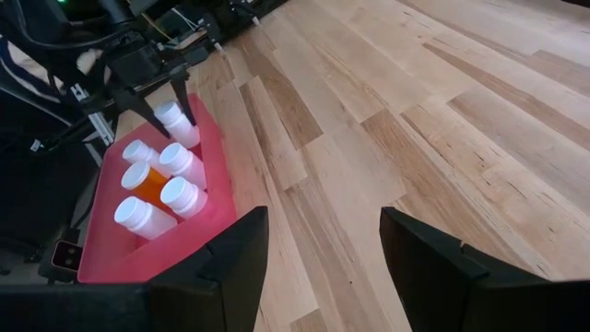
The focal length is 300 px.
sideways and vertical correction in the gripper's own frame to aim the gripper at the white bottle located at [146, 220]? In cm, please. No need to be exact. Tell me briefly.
Go 20 cm to the left and 14 cm down.
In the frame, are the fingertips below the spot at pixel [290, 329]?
No.
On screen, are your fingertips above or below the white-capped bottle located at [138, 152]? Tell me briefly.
The fingertips appear below the white-capped bottle located at [138, 152] in the frame.
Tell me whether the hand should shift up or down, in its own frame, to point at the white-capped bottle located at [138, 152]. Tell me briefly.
Go down.
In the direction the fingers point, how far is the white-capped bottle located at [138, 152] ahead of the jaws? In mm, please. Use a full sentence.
Projected onto the approach axis, the distance from the fingertips to the white-capped bottle located at [138, 152] comes to 315 mm.
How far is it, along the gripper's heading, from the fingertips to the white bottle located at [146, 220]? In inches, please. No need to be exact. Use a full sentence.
The along-axis distance from the fingertips to the white bottle located at [146, 220] works out to 9 in.
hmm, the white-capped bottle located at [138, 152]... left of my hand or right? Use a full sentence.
To line up with the white-capped bottle located at [138, 152], the gripper must shift left.
